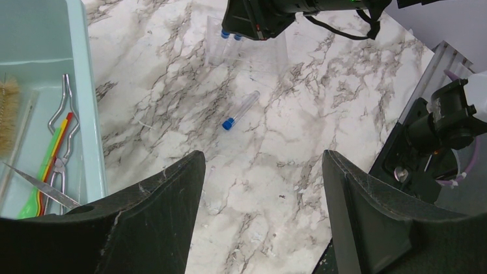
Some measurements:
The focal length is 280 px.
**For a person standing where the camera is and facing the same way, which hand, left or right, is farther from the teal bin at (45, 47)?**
Right

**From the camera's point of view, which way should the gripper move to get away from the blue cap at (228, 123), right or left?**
Right

